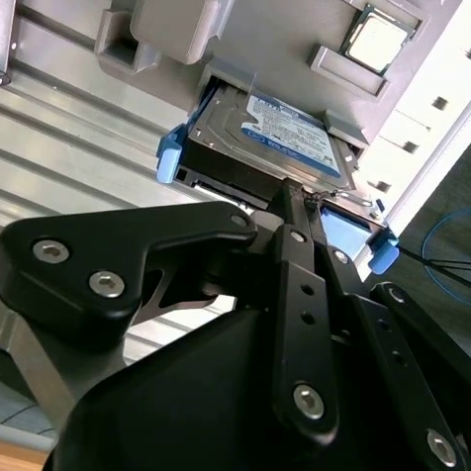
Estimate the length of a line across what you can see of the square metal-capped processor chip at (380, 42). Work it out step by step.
Physical size ≈ 3.6 cm
Endpoints: (353, 27), (398, 52)
Apparent size = √((398 − 353)² + (52 − 27)²) = 51 px
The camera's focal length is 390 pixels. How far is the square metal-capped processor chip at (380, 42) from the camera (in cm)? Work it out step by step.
Depth = focal length × physical size ÷ apparent size = 390 × 3.6 ÷ 51 = 27.5 cm
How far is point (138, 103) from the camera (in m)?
0.310
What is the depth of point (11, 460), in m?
0.778
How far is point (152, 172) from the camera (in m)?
0.341
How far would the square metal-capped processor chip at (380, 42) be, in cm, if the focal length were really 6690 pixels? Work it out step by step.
Depth = focal length × physical size ÷ apparent size = 6690 × 3.6 ÷ 51 = 472.2 cm
